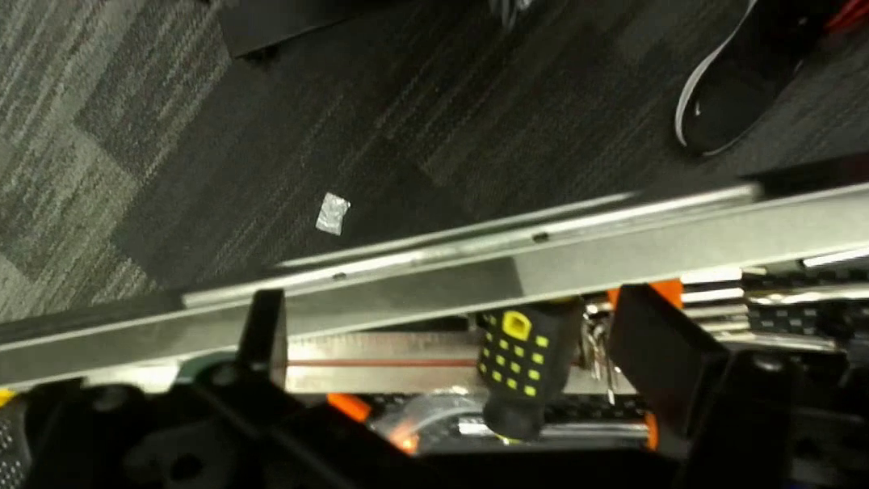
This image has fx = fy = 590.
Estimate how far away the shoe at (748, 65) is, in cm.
88.1
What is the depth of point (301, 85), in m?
1.045
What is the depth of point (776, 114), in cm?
90.2
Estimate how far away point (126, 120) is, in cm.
113.2
